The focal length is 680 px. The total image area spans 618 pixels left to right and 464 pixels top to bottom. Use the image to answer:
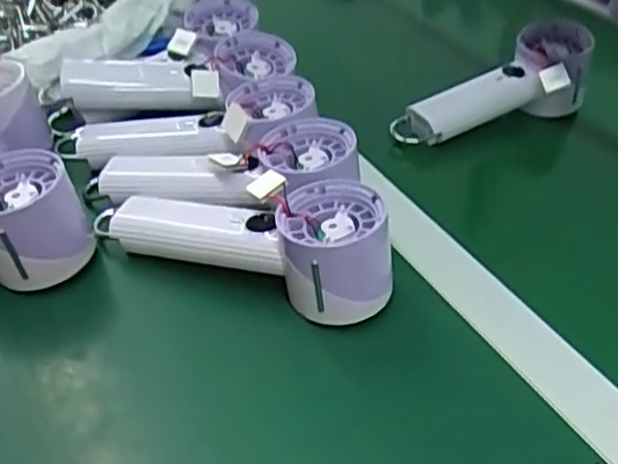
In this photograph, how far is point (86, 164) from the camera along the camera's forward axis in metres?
0.50

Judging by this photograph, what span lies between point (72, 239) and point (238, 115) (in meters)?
0.13

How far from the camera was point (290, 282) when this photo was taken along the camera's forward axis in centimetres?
39.5

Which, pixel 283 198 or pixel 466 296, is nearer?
pixel 283 198

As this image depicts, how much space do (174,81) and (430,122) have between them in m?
0.20

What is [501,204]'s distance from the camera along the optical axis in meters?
0.65

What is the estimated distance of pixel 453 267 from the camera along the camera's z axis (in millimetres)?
518

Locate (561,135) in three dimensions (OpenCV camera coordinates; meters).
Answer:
(0.233, -0.089, 0.625)

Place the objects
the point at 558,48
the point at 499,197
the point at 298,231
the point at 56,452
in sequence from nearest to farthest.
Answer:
the point at 56,452, the point at 298,231, the point at 558,48, the point at 499,197

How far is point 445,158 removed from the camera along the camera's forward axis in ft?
1.89

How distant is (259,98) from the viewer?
0.48 metres

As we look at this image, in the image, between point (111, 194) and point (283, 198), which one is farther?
point (111, 194)

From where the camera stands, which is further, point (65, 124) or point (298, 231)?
point (65, 124)

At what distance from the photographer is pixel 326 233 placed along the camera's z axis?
0.39 meters

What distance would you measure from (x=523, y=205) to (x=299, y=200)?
335 millimetres

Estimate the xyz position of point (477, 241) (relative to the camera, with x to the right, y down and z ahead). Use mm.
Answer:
(171, 10, 690)

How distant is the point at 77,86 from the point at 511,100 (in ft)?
1.15

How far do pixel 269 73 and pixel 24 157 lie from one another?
0.20m

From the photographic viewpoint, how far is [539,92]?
56.9 centimetres

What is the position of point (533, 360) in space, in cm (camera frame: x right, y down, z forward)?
(18.6, 10.6, 56.2)

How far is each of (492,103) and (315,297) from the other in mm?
273

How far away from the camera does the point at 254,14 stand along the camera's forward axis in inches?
22.97

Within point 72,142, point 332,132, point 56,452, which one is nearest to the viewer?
point 56,452
